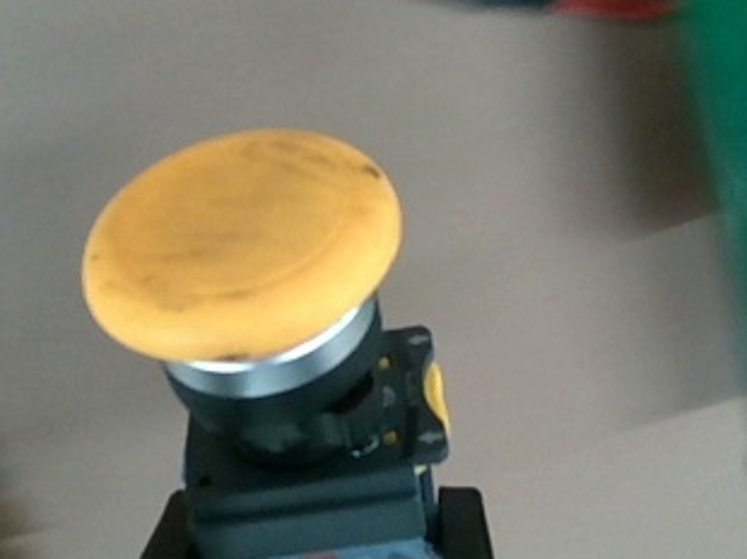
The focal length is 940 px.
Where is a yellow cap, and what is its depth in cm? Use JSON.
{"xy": [246, 239], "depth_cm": 11.2}
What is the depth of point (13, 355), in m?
0.294
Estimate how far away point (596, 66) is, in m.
0.266
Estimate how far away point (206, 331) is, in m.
0.106
